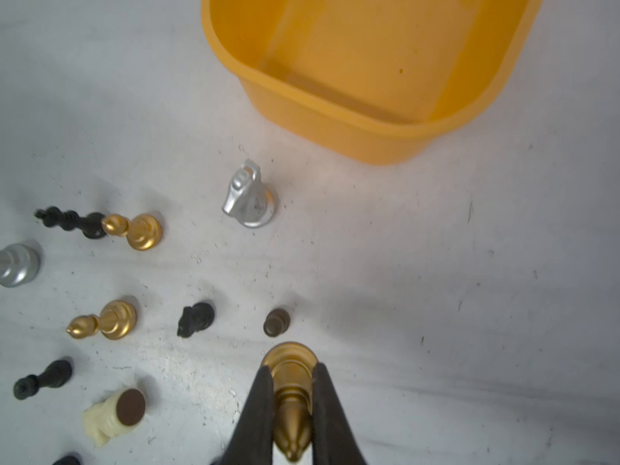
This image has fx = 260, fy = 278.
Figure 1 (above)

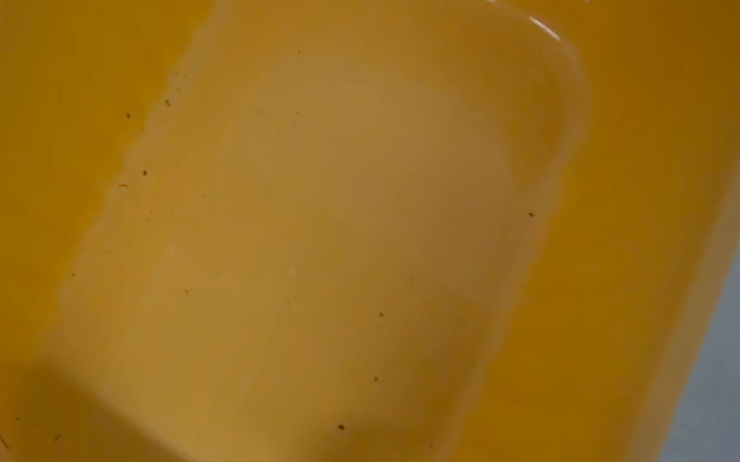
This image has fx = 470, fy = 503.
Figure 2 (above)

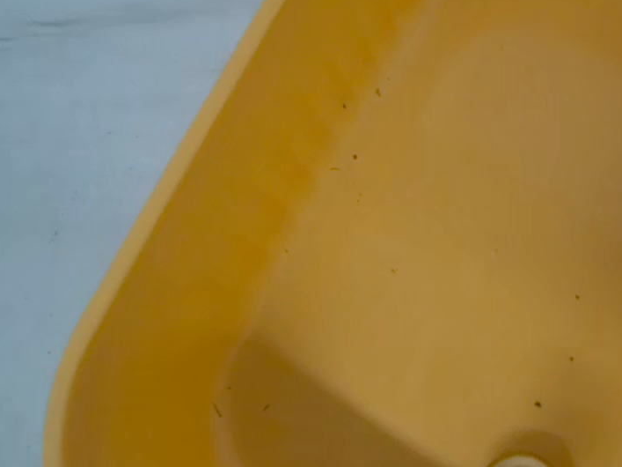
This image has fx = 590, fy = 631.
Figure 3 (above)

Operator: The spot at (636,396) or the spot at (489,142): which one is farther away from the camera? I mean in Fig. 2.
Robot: spot at (489,142)
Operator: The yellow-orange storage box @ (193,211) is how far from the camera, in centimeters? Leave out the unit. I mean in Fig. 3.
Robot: 18.2
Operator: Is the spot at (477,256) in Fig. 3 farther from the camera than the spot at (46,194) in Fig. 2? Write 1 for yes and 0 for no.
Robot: 1
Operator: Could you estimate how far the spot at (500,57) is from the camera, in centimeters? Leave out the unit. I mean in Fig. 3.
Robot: 21.5
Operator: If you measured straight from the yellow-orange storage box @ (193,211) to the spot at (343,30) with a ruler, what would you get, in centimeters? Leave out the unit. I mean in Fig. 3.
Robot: 7.3
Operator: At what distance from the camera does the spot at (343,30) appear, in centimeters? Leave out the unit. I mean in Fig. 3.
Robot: 20.0
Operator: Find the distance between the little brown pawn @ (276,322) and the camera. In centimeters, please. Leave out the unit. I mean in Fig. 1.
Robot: 15.2
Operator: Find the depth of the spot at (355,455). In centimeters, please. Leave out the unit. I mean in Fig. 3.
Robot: 20.6
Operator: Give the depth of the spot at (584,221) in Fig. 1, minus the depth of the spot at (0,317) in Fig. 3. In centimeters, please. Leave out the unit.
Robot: -8.2
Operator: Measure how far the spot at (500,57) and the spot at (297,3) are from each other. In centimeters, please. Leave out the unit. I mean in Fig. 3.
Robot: 8.3
